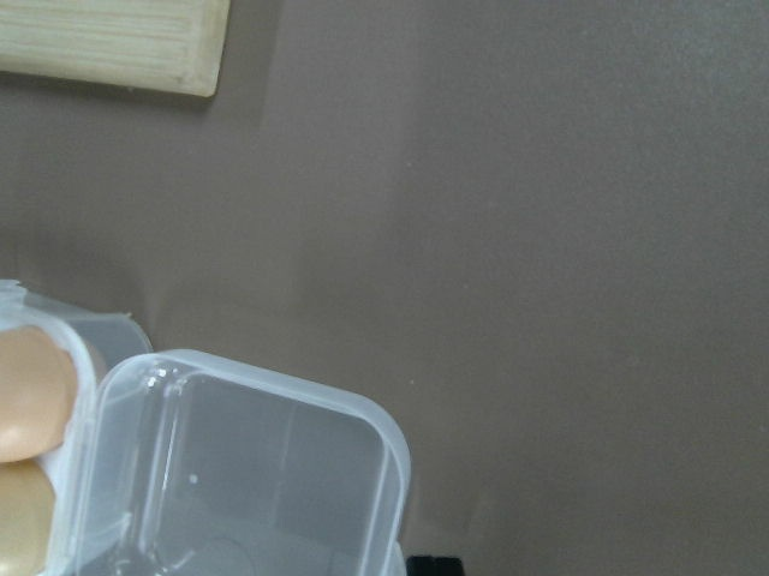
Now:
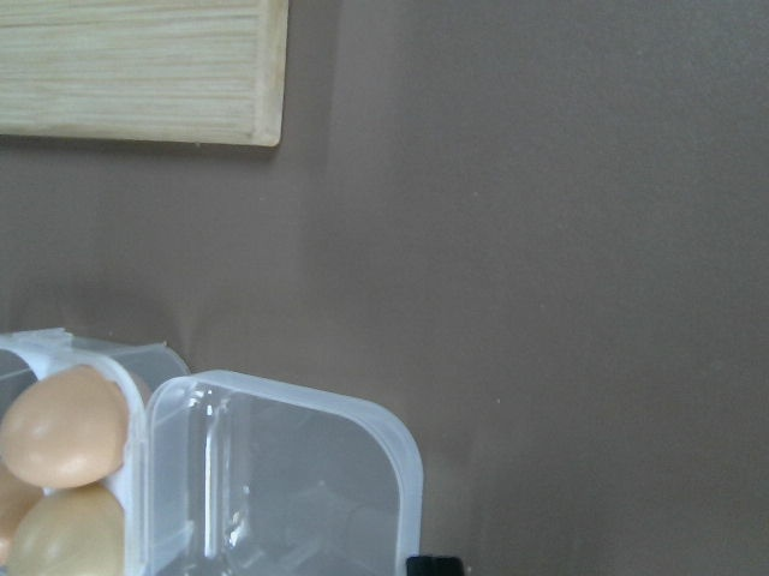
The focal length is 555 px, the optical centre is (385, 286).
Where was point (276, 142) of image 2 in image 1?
[211, 92]
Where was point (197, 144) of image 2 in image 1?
[131, 89]
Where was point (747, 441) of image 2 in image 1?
[658, 441]
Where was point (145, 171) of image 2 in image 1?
[75, 112]
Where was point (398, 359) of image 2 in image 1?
[316, 331]
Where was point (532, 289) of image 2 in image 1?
[458, 268]
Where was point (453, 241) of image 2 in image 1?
[383, 212]
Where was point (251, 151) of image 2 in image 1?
[185, 101]
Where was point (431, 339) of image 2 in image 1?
[352, 312]
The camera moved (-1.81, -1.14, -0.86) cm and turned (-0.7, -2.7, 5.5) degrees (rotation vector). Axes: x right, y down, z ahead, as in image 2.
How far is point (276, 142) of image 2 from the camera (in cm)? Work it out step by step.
Match in image 1: (211, 92)
Lens distortion: small
Without the rotation = (211, 92) rotated by (0.7, 2.7, -5.5) degrees = (221, 103)
Shift in x = 221 - 276 = -55 px
Pixels from centre = 221 - 385 = -164 px
Depth = (focal length · move right - pixels from centre · move ahead) / shift = (555 · (-1.81) - (-164) · (-0.86)) / (-55) = (-1004.55 - 141.04) / (-55) = -1145.59 / (-55) = 20.8 cm
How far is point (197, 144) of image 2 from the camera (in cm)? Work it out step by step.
Match in image 1: (131, 89)
Lens distortion: small
Without the rotation = (131, 89) rotated by (0.7, 2.7, -5.5) degrees = (143, 109)
Shift in x = 143 - 197 = -54 px
Pixels from centre = 143 - 385 = -242 px
Depth = (focal length · move right - pixels from centre · move ahead) / shift = (555 · (-1.81) - (-242) · (-0.86)) / (-54) = (-1004.55 - 208.12) / (-54) = -1212.67 / (-54) = 22.5 cm
